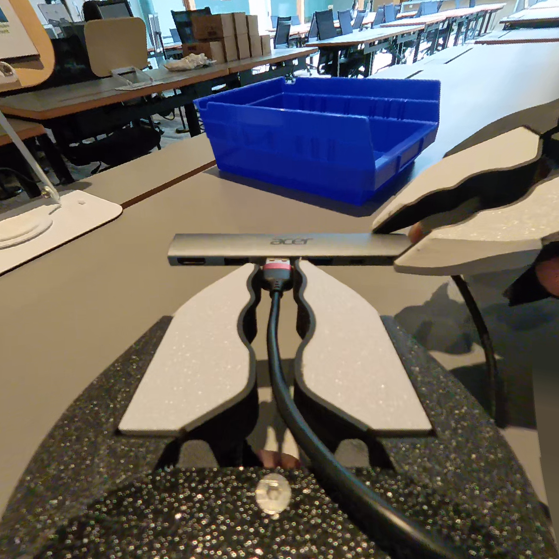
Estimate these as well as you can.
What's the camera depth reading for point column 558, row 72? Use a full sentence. Point column 558, row 72 has a depth from the camera of 1.054 m.
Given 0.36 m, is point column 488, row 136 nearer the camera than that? Yes.
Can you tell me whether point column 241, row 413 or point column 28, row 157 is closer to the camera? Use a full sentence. Of the two, point column 241, row 413 and point column 28, row 157, the one nearest the camera is point column 241, row 413.
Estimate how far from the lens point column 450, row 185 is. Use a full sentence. Along the camera's viewing axis, point column 450, row 185 is 0.153 m out.
